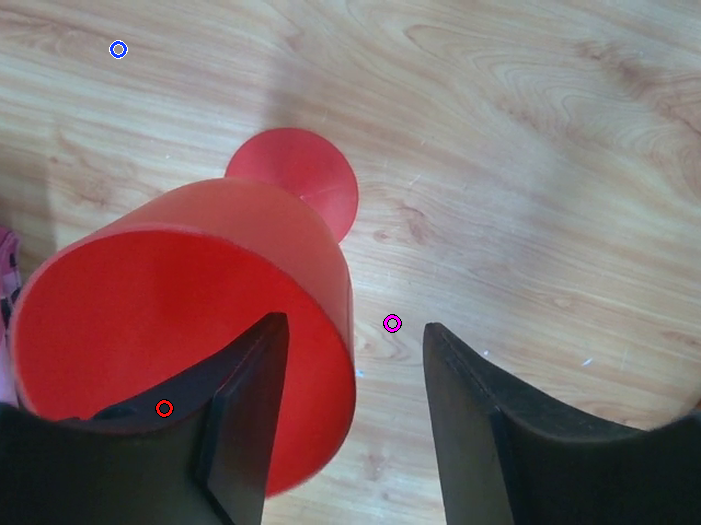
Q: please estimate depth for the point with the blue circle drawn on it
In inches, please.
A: Around 9.4 inches
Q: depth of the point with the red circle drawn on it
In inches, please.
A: Around 3.0 inches
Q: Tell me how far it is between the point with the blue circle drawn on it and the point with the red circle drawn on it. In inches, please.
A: Around 8.9 inches
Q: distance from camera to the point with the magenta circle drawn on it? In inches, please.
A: Around 11.4 inches
